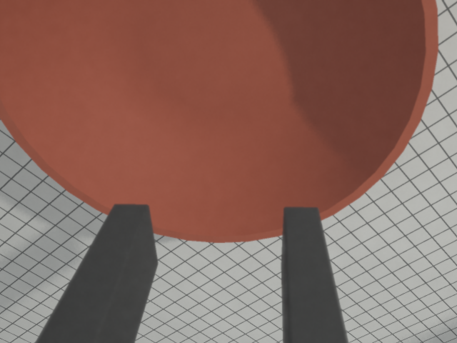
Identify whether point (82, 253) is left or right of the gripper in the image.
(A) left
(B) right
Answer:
(A)
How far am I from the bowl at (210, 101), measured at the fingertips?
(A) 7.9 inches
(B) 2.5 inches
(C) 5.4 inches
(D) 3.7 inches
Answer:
(B)
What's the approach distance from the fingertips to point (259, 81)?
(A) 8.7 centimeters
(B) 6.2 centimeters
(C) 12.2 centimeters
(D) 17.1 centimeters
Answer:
(B)
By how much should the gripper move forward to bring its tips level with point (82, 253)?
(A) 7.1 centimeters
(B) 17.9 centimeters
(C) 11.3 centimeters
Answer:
(A)
